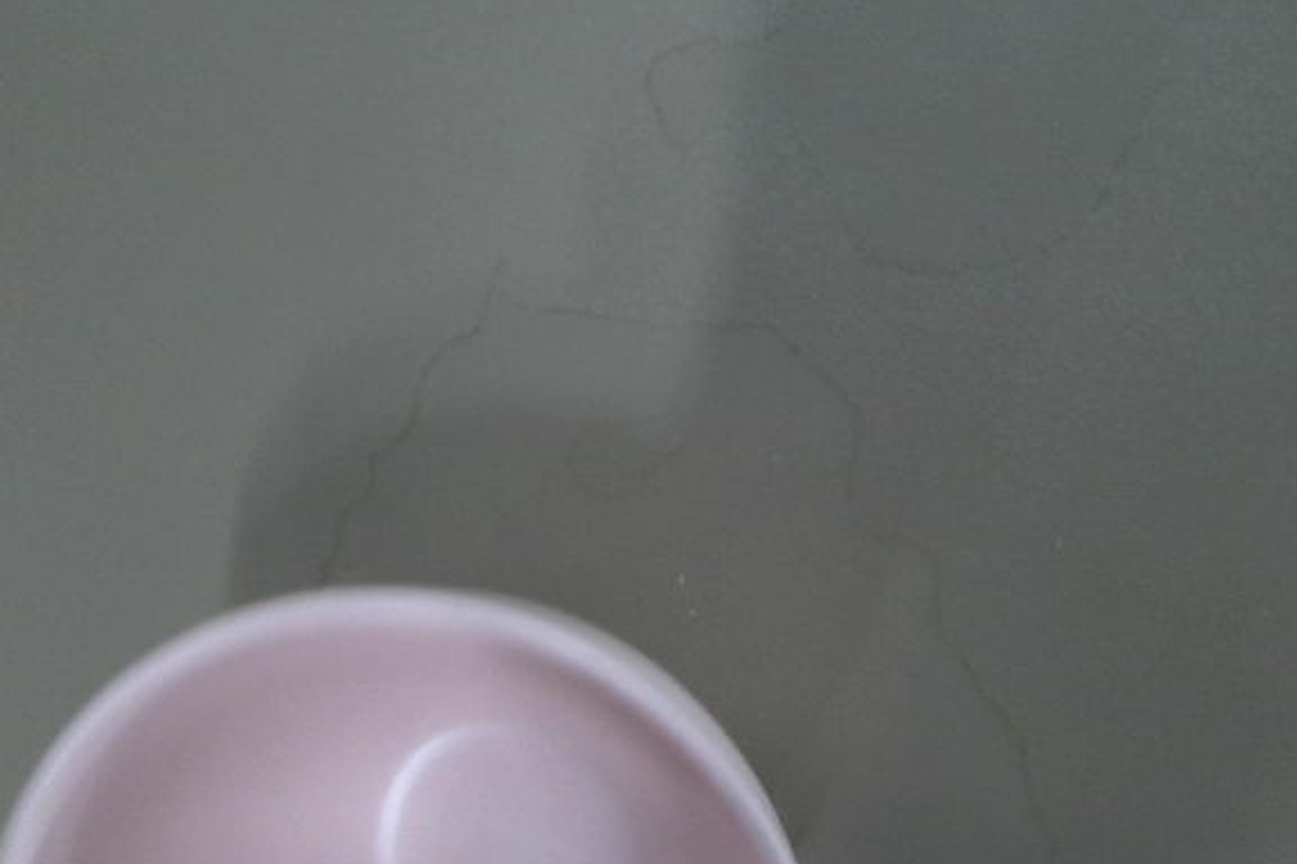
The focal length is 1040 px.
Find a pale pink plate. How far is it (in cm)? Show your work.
Position in the image: (339, 779)
Opposite edges: (34, 779), (754, 779)
Apparent size = 754 - 34 = 720 px
True size ~ 11.4 cm
Depth = focal length * true size / apparent size = 1040 * 11.4 / 720 = 16.5 cm
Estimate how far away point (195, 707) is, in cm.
16.4
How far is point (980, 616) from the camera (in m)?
0.182
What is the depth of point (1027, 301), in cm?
17.5
